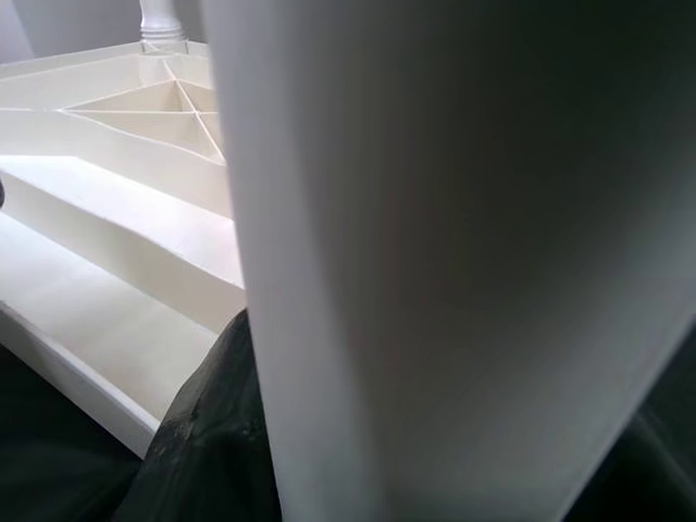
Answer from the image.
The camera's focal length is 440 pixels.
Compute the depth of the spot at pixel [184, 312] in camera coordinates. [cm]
21.6

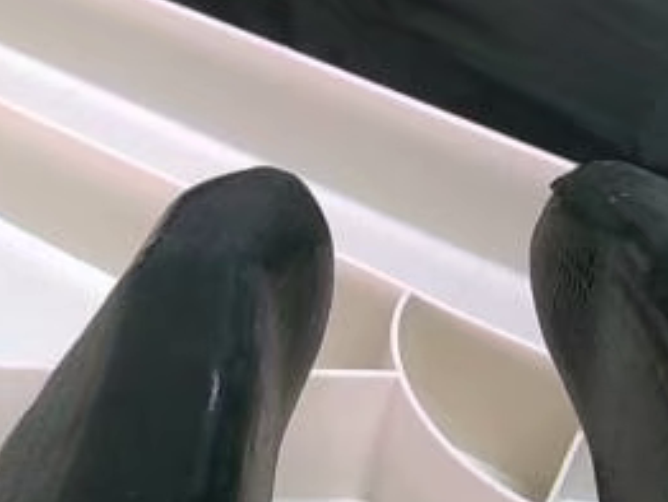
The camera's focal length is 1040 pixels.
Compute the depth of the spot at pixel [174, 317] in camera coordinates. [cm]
7.0

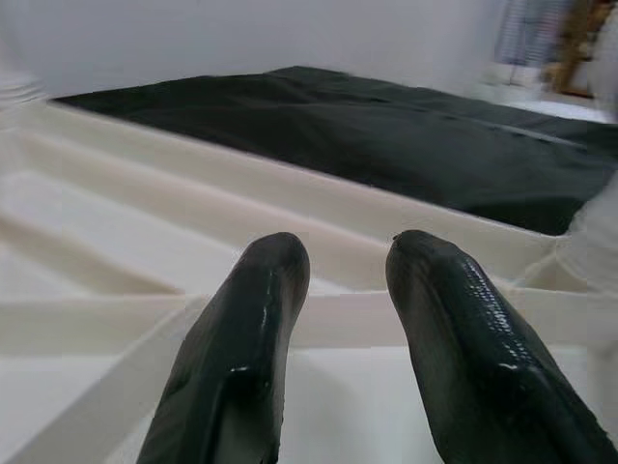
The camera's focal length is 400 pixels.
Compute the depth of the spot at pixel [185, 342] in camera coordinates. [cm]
6.5

